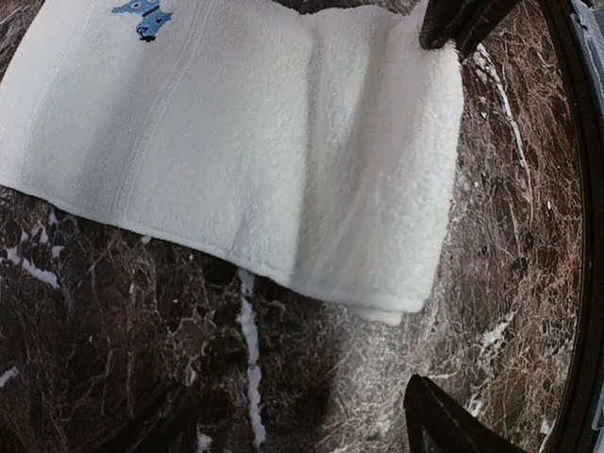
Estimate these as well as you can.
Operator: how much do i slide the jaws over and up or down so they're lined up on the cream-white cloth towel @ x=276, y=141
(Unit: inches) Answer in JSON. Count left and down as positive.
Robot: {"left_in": 0.4, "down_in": -2.6}
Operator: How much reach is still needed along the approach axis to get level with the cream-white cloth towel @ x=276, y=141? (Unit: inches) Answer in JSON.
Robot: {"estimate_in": 2.7}
